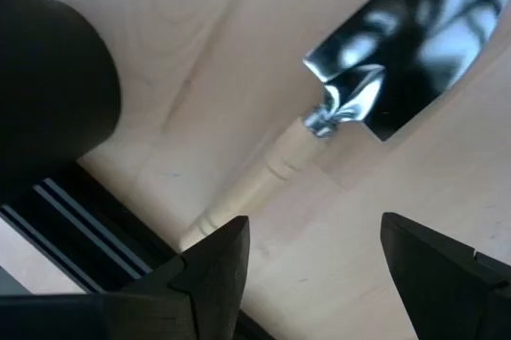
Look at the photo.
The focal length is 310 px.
> What's the range from the camera to the black pot at pixel column 33, row 91, in cm?
12.0 cm
> How far away from the fingertips is the wooden-handled silver trowel at pixel column 359, row 101, in cm?
4.8 cm
> The black pot at pixel column 33, row 91, left of the hand or right of it?
left
> Vertically, in the tool's frame, how far is it from the tool tip's line to the black pot at pixel column 33, row 91, in cm?
4.4 cm up
